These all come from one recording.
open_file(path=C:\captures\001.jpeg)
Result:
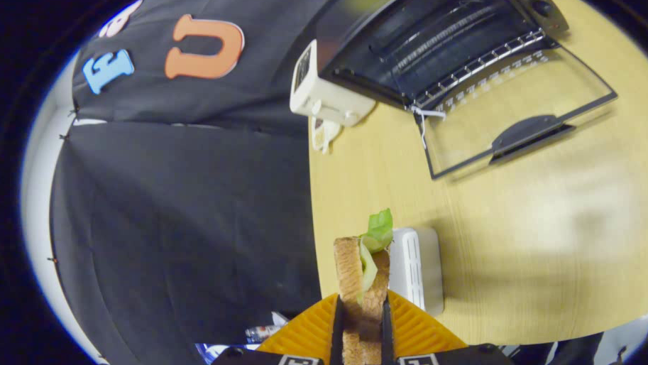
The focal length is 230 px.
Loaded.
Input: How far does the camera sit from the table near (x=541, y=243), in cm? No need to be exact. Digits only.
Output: 15
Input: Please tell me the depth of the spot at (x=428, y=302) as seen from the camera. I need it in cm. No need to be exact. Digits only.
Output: 20
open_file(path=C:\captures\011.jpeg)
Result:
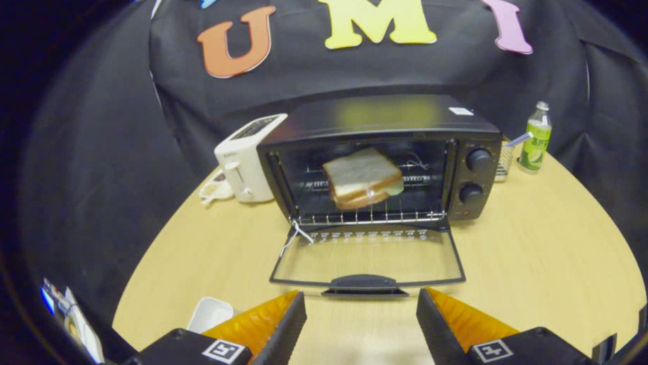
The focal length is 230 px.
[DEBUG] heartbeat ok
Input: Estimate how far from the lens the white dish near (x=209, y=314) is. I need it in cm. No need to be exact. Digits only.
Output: 24
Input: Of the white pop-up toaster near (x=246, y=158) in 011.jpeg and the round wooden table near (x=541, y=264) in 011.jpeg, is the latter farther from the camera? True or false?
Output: false
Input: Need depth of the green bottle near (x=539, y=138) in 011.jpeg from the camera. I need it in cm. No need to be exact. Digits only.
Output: 32
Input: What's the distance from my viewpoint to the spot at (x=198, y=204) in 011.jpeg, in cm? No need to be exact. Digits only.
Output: 60
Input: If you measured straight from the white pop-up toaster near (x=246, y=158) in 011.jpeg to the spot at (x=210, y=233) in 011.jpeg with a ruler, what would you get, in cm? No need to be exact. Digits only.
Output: 21
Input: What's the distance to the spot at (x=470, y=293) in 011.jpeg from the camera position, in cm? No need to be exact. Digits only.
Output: 22
